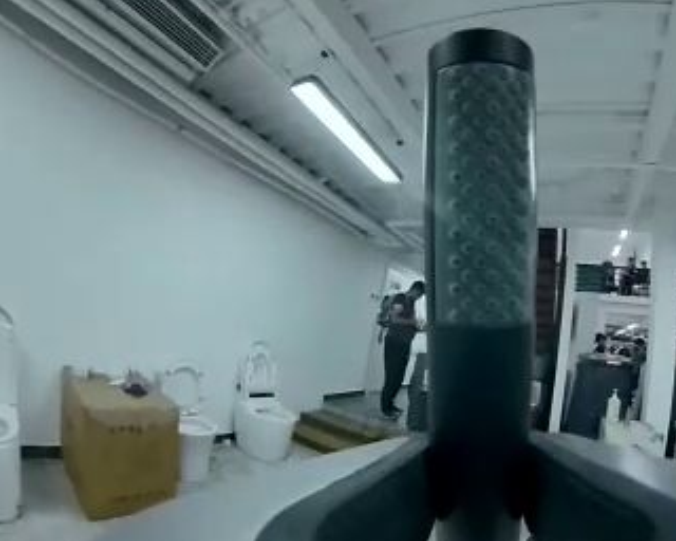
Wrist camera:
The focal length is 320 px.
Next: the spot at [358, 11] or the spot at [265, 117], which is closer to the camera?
the spot at [358, 11]
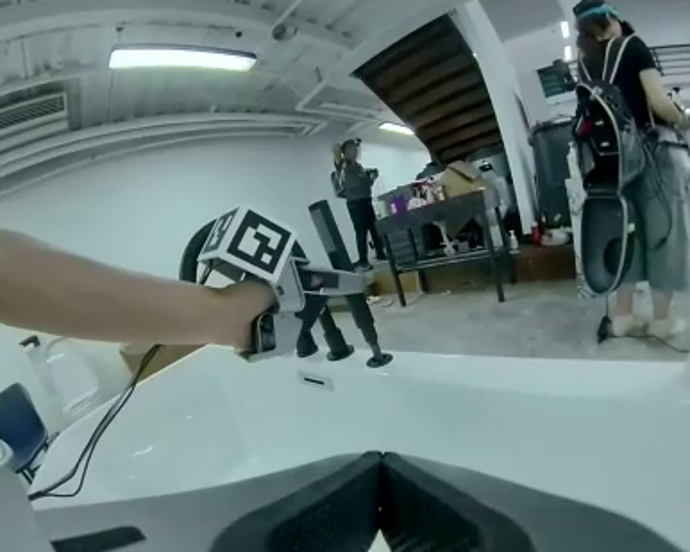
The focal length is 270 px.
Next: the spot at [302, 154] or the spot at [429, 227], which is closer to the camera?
the spot at [429, 227]
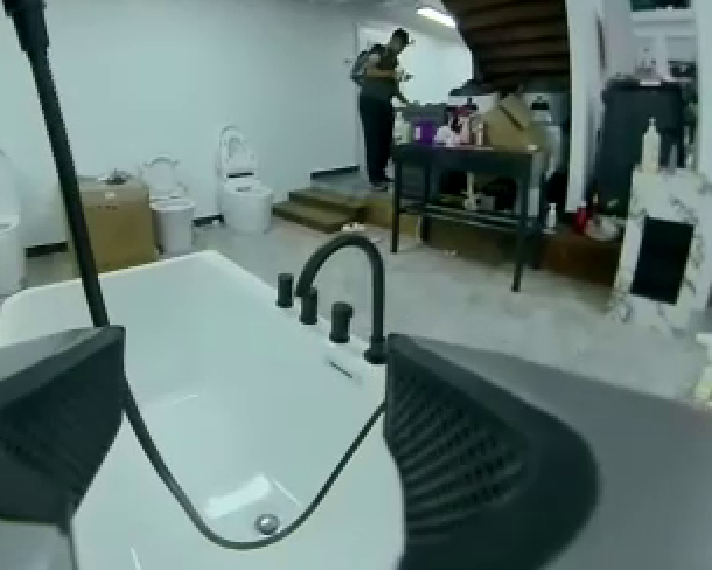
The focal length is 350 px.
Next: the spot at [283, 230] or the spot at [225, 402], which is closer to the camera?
the spot at [225, 402]
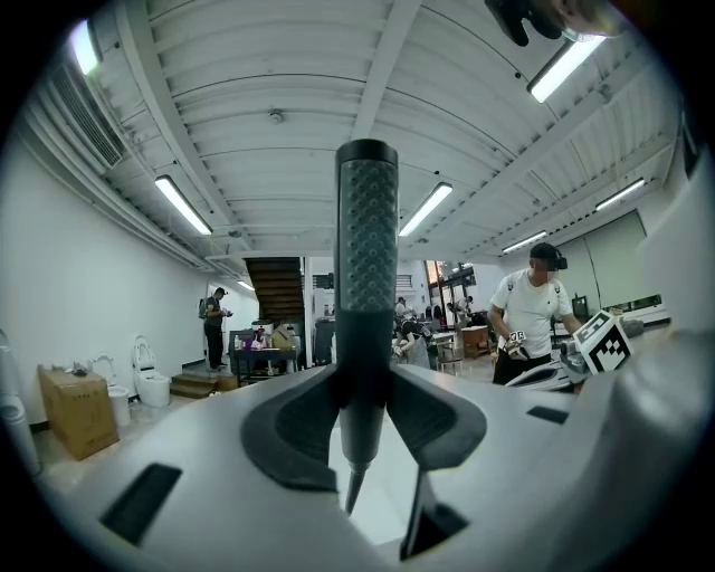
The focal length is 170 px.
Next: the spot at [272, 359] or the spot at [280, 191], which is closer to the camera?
the spot at [280, 191]
